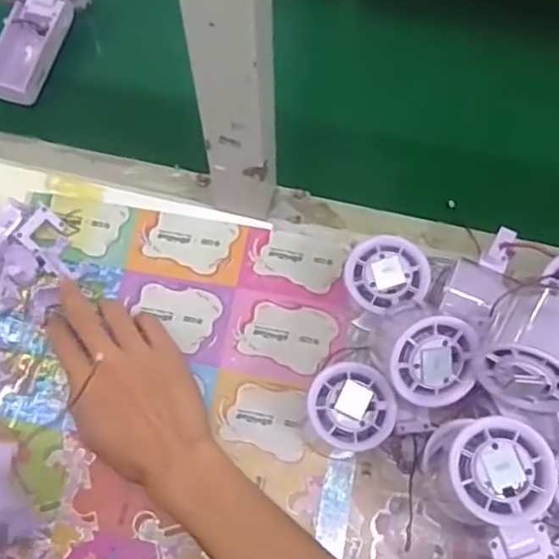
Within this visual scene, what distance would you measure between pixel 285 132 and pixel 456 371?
582mm

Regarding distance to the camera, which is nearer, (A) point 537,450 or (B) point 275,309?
(A) point 537,450

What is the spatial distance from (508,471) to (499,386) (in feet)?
0.18

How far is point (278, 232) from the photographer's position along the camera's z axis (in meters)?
0.52

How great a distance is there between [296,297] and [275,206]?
3.32 inches

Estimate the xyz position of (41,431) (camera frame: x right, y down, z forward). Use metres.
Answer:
(-0.175, 0.113, 0.455)

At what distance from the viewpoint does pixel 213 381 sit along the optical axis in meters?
0.47

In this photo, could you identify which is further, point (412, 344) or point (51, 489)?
point (51, 489)

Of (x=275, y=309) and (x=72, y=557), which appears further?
(x=275, y=309)

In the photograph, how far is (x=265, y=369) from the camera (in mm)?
480

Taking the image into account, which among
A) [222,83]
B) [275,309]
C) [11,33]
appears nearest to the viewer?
[222,83]

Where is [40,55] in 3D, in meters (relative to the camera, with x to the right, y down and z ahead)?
(-0.218, -0.200, 0.599)

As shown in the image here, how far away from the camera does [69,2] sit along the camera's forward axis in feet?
2.00

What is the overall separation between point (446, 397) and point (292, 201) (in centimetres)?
21.7

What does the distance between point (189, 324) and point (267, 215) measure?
112mm

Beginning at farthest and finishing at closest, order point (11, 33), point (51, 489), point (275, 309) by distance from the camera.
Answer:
point (11, 33) → point (275, 309) → point (51, 489)

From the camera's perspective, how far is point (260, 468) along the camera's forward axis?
0.45 m

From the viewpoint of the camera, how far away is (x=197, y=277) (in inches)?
20.02

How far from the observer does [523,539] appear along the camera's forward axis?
0.35 meters

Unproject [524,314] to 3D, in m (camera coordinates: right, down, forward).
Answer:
(0.147, 0.023, 0.392)

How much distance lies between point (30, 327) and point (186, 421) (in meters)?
0.16

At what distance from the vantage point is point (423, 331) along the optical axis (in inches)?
15.74

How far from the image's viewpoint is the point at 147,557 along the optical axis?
42.5cm
